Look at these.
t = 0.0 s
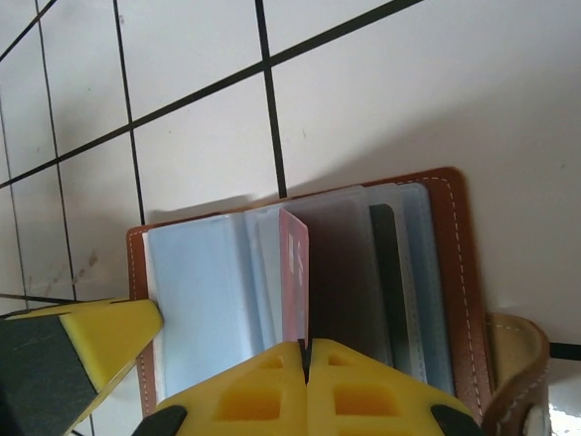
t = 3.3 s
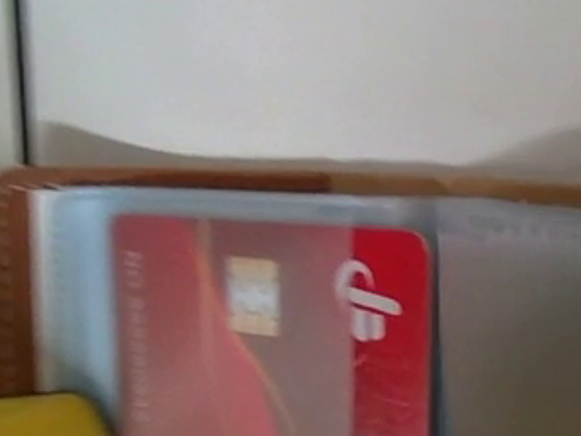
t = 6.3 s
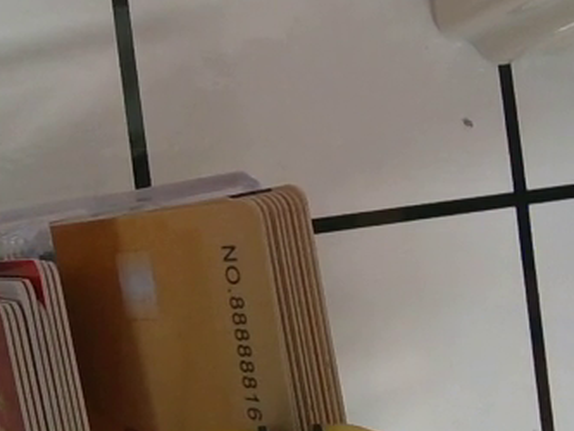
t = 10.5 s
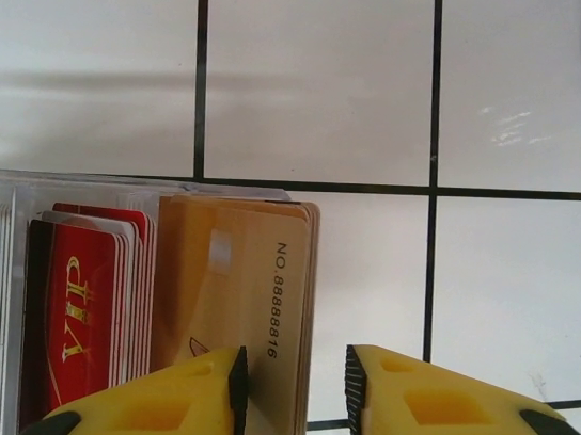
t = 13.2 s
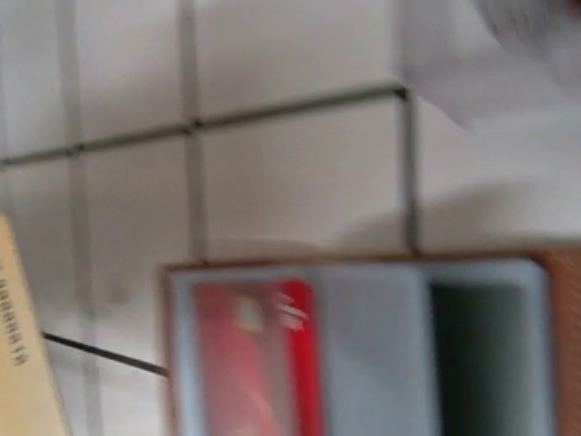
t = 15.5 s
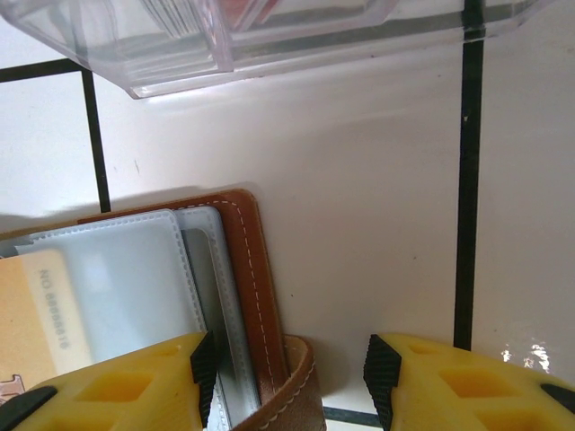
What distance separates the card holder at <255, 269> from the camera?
About 9.2 cm
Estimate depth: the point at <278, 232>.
About 9.2 cm
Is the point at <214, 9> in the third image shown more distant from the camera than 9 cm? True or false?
True
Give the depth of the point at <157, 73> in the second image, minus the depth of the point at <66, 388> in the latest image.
6.0 cm
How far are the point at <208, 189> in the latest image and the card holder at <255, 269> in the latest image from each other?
About 2.5 cm
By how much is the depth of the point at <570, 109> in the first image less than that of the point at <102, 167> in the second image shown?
4.1 cm
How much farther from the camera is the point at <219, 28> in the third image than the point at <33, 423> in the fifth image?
4.1 cm
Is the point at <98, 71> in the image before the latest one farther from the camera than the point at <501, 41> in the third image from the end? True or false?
True
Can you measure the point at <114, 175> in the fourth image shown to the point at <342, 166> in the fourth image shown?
About 8.9 cm
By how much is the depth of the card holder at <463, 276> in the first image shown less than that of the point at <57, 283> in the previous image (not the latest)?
24.0 cm
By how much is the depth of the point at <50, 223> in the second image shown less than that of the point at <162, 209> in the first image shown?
6.9 cm
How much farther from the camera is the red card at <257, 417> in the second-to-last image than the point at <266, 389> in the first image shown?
13.6 cm
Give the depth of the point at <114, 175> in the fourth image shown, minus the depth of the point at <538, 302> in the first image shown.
5.9 cm
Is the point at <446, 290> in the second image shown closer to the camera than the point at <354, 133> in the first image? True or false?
True
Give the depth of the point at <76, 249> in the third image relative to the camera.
About 12.6 cm
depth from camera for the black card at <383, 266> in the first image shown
About 11.5 cm
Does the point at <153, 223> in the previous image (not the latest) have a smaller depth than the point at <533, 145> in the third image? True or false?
False
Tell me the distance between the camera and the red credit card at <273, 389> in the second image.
About 11.0 cm
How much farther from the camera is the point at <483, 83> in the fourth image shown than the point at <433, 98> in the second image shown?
8.6 cm
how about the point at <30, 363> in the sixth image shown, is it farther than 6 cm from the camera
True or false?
True
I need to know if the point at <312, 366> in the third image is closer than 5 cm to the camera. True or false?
False
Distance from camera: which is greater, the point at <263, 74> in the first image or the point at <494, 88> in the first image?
The point at <263, 74> in the first image
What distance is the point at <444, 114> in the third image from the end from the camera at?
About 18.3 cm
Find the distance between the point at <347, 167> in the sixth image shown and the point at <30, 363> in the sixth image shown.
About 11.5 cm
